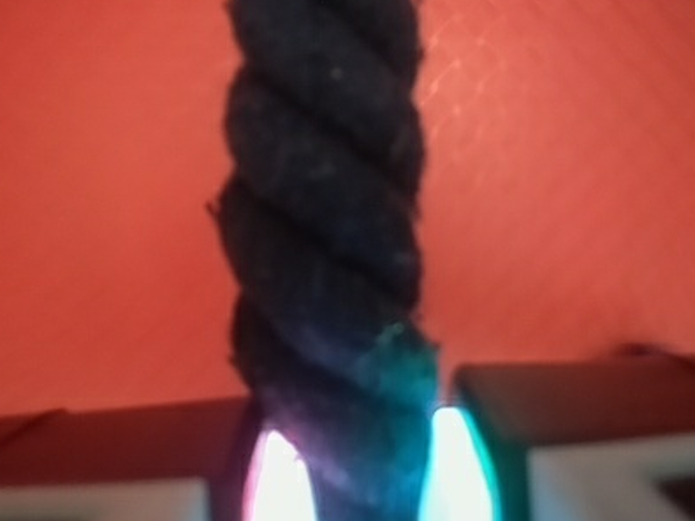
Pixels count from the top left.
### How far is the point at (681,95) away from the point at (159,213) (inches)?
5.4

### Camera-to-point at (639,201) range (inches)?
5.8

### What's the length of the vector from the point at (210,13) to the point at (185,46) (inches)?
0.4

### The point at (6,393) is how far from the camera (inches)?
6.3

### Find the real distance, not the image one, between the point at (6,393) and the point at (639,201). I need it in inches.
7.0

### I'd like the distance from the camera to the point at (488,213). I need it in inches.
5.9

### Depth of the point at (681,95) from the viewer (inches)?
5.6

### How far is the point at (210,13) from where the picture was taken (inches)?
5.3

